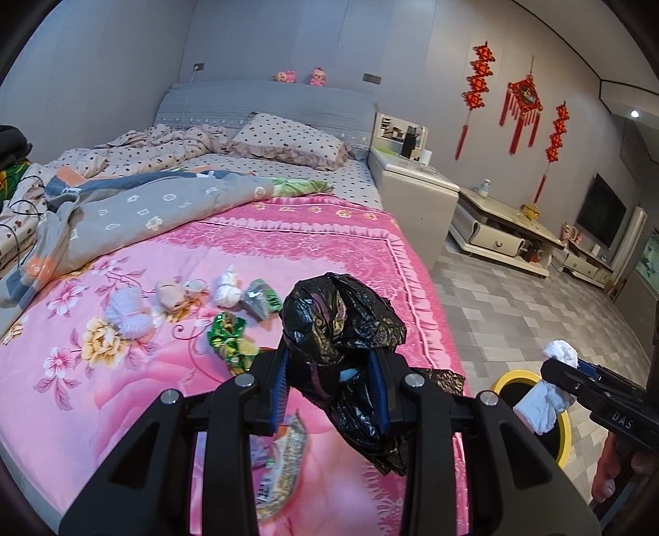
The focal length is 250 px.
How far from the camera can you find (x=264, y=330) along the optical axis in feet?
1.221

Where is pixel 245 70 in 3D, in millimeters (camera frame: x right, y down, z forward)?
(-807, -1869, 1756)

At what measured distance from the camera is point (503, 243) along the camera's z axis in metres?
1.863

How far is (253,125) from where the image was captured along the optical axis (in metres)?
1.525

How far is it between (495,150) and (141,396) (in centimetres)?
300.2

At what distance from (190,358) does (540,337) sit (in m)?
1.901

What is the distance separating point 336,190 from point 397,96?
1.530 m

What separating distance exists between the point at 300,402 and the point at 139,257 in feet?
1.509

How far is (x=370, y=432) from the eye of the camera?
8.6 centimetres

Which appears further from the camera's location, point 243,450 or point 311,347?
point 311,347

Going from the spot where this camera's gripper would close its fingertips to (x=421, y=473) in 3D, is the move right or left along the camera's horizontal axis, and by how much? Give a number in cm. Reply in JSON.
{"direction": "right", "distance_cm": 2.2}

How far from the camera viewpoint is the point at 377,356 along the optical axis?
3.69 inches

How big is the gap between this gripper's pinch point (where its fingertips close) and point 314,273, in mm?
378

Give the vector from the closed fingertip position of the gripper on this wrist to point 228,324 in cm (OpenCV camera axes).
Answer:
(-14.2, 4.4, 19.8)

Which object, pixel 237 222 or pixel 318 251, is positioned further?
pixel 237 222

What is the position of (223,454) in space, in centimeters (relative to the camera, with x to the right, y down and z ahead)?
(-2.7, 4.8, 4.7)

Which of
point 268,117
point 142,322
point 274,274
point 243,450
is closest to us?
point 243,450

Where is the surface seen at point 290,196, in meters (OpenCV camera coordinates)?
(-0.147, -0.257, 0.882)

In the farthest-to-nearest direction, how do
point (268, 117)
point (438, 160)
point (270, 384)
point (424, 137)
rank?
point (438, 160)
point (424, 137)
point (268, 117)
point (270, 384)

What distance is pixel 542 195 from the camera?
2.193 m

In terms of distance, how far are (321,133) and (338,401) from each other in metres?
1.826

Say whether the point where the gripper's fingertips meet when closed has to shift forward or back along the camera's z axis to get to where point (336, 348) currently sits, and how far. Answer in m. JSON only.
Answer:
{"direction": "back", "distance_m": 0.034}

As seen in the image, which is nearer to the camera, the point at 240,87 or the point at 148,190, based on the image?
the point at 148,190

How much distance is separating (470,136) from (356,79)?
123.6cm

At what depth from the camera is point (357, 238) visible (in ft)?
2.113

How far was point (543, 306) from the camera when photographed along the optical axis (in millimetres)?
1565

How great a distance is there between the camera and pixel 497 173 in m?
2.159
